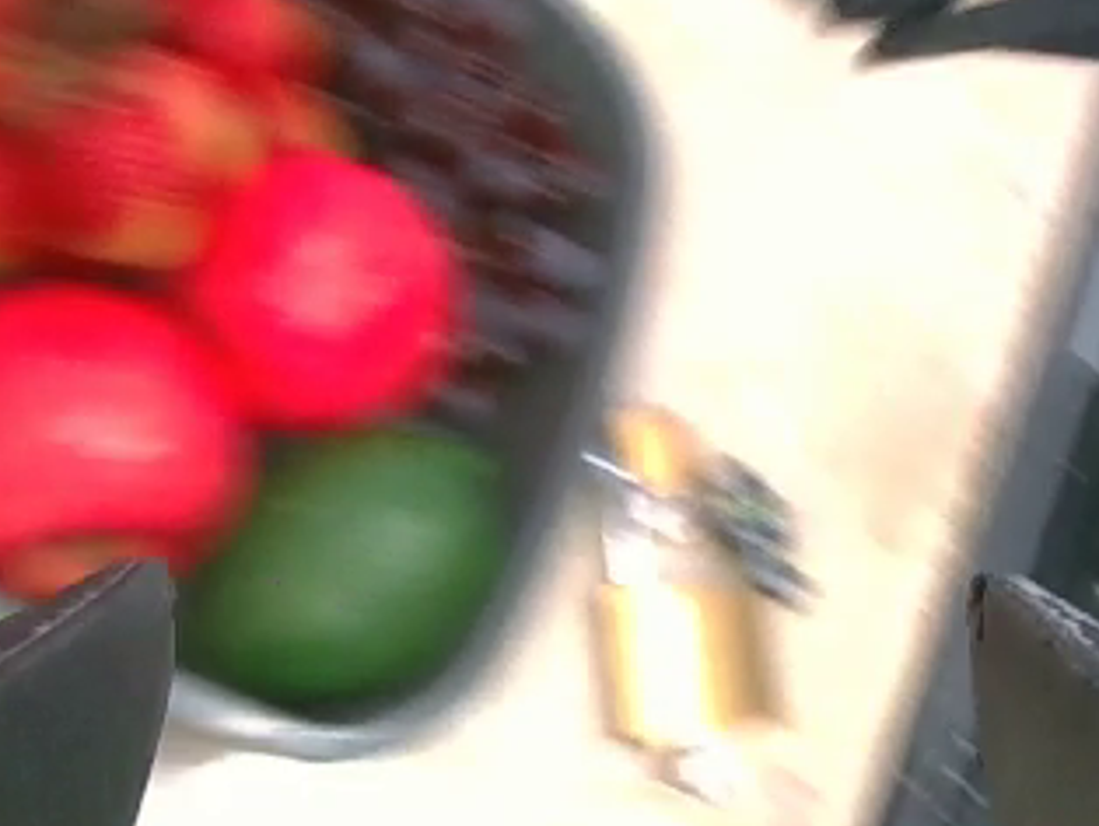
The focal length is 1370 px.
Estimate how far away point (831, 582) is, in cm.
53.7
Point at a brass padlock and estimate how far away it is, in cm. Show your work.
Position in the image: (680, 656)
Opposite edges: (629, 407), (699, 746)
Apparent size = sqrt((699 - 629)^2 + (746 - 407)^2) = 346 px
Real size ≈ 12.2 cm
Distance from the camera = focal length * real size / apparent size = 1370 * 12.2 / 346 = 48.3 cm
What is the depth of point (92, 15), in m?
0.303
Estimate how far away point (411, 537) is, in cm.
35.6
